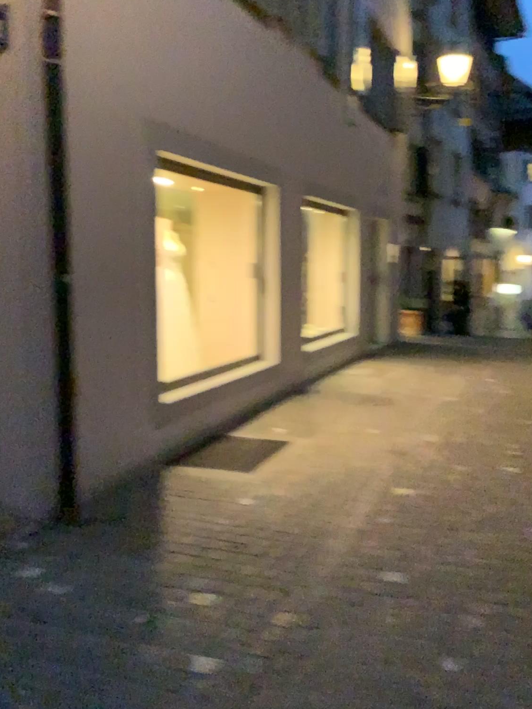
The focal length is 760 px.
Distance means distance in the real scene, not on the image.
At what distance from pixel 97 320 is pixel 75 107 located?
3.95ft

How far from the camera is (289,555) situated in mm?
3481

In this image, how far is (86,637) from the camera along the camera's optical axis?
2.71 meters

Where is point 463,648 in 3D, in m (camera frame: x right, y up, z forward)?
(0.67, -1.00, 2.63)

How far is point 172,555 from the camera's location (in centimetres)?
347

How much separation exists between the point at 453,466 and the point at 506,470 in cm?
32

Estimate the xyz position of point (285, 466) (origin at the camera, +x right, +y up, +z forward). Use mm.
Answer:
(129, -726, 4954)

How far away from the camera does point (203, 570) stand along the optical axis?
3.32m

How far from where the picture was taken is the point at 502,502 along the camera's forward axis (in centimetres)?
407

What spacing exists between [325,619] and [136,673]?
74 cm

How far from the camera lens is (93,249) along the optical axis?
173 inches

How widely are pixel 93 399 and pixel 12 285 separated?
931 mm

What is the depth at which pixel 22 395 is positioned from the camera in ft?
12.6

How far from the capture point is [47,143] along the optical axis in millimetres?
3968

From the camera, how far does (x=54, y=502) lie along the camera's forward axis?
4.03 m

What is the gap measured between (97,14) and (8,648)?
340 centimetres

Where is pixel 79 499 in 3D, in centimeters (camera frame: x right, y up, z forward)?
(-104, -80, 426)

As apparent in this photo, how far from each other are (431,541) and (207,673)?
4.75 feet
